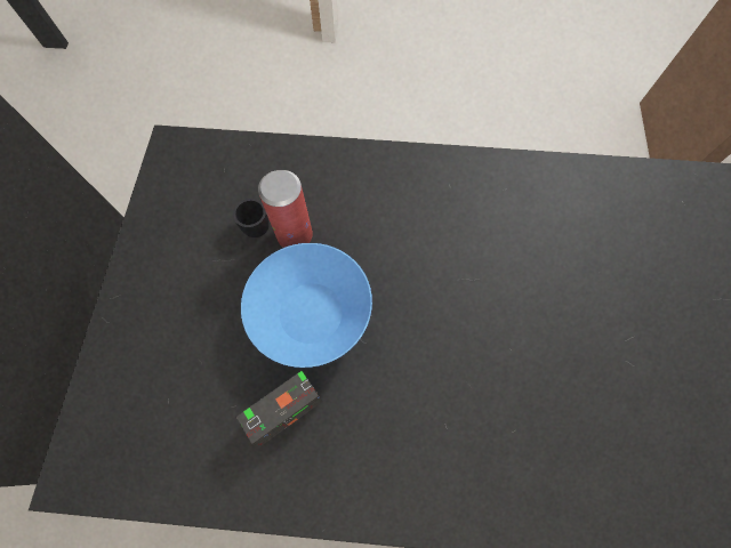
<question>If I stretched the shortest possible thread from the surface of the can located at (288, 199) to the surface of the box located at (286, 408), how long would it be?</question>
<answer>18.6 centimetres</answer>
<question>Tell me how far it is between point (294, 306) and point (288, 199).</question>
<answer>15.8 centimetres</answer>
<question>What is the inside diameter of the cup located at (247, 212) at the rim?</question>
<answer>4.0 centimetres</answer>
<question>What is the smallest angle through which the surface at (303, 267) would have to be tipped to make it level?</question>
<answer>47 deg</answer>
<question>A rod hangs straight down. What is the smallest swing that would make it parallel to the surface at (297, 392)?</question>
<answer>90 deg</answer>
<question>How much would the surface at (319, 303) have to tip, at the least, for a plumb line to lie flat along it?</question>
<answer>90 deg</answer>
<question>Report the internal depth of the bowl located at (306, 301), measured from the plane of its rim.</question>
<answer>4.7 centimetres</answer>
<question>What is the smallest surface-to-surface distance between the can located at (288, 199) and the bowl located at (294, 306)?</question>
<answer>1.5 centimetres</answer>
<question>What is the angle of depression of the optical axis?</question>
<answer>68 deg</answer>
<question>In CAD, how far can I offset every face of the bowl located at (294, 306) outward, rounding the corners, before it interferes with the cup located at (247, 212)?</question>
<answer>6.0 centimetres</answer>
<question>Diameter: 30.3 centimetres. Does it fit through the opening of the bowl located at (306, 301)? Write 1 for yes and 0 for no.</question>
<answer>0</answer>
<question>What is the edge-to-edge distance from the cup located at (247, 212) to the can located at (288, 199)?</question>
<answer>1.3 centimetres</answer>
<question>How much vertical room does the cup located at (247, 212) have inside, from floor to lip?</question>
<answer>3.6 centimetres</answer>
